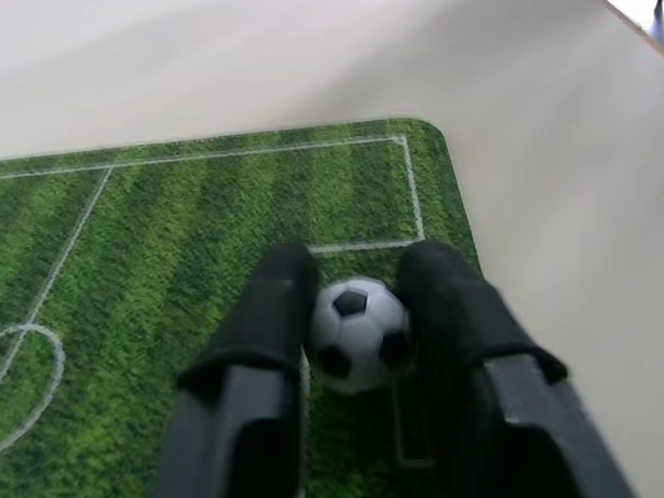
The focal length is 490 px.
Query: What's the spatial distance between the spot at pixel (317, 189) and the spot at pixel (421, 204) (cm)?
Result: 3.4 centimeters
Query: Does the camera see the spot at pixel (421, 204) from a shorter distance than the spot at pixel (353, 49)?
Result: Yes
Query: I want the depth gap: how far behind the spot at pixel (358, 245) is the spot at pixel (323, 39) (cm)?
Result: 10.7 centimeters
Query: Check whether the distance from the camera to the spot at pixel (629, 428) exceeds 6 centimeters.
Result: Yes
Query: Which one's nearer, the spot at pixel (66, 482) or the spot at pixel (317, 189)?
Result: The spot at pixel (66, 482)
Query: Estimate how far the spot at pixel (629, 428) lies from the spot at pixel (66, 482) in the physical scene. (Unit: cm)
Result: 11.4 centimeters
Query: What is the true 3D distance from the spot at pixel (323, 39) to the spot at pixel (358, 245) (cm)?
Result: 14.9 centimeters
